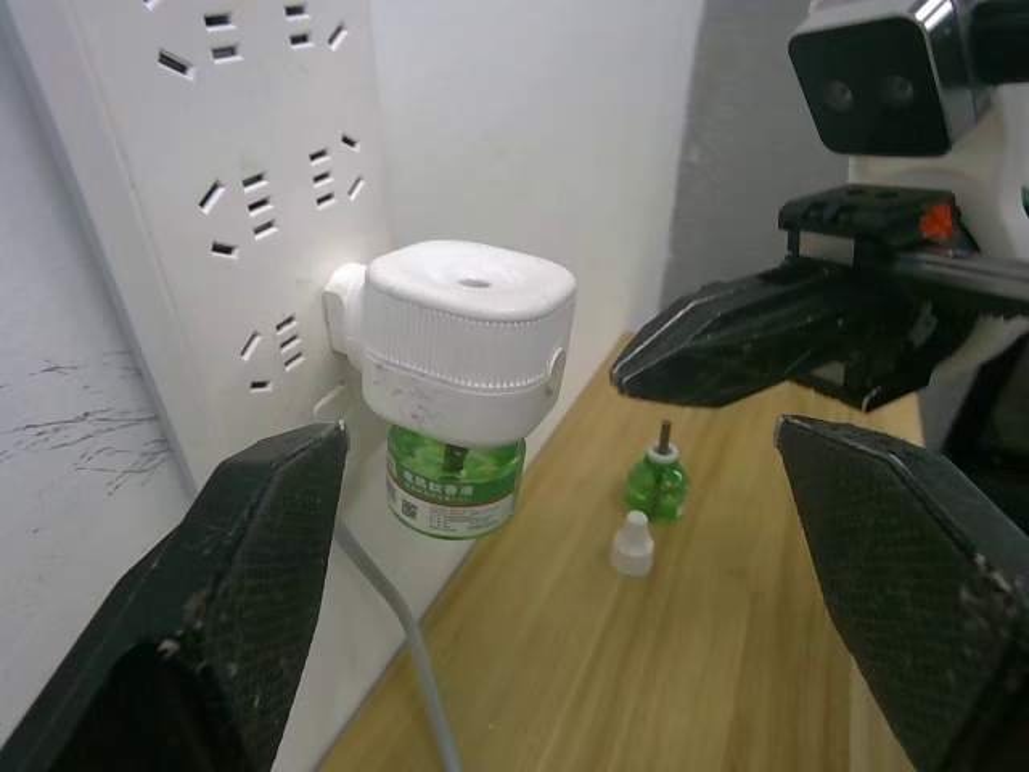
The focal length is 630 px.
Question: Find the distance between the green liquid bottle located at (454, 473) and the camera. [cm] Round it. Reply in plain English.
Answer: The depth at the green liquid bottle located at (454, 473) is 19 centimeters.

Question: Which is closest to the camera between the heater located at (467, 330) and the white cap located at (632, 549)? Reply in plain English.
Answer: Of the heater located at (467, 330) and the white cap located at (632, 549), nearest the camera position is the heater.

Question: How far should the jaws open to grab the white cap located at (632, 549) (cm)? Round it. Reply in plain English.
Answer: For the white cap located at (632, 549), the width is 3 centimeters.

